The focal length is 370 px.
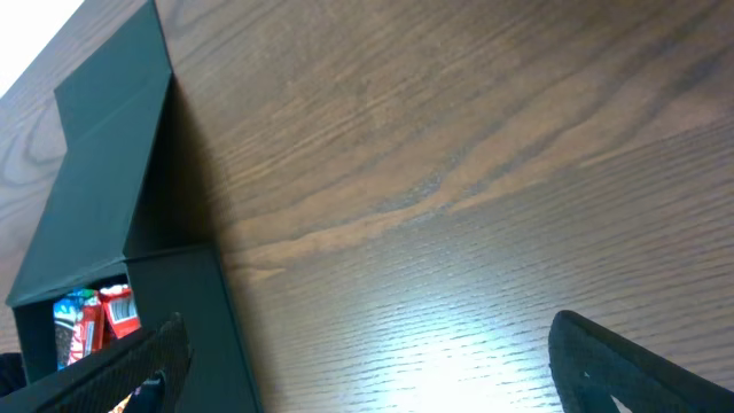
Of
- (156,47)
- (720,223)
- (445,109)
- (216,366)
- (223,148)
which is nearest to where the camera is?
(720,223)

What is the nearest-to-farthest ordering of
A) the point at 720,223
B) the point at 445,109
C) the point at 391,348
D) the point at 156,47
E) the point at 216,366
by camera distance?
the point at 720,223 → the point at 445,109 → the point at 391,348 → the point at 216,366 → the point at 156,47

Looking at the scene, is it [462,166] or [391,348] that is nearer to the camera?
[462,166]

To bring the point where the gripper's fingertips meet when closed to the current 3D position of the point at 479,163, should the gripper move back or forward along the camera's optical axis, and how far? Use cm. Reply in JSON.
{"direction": "forward", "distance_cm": 12.8}

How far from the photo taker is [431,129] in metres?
0.23

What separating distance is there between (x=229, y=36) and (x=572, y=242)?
297 mm

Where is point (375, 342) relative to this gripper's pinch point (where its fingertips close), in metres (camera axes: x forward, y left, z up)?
(0.167, -0.009, -0.062)

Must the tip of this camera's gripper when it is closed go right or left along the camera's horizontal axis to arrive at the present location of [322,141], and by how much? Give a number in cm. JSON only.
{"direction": "left", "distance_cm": 2.9}

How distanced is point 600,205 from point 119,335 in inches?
14.90

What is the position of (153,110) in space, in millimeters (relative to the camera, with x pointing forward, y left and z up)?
(332, 189, 84)

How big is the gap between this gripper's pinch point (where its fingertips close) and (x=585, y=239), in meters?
0.16

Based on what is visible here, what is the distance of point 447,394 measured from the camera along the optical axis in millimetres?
240

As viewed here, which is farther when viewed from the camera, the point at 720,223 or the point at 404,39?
the point at 404,39

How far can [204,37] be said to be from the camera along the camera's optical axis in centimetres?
32.3

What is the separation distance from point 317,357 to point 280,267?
0.245 ft

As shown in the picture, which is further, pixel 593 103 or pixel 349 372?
pixel 349 372

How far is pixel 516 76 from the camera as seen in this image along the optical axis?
0.21 meters

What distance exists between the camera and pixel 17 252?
0.51 metres

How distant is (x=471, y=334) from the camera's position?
23.1cm

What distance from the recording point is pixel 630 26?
18.5 centimetres

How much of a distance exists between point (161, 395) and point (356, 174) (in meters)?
0.19

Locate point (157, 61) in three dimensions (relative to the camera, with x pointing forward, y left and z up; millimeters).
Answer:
(352, 196, 137)

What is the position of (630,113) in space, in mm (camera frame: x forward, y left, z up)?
(187, -136, 47)

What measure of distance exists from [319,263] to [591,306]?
176 millimetres

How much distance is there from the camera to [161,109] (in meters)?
0.33

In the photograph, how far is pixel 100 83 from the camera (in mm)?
399

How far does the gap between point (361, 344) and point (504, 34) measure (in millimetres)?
222
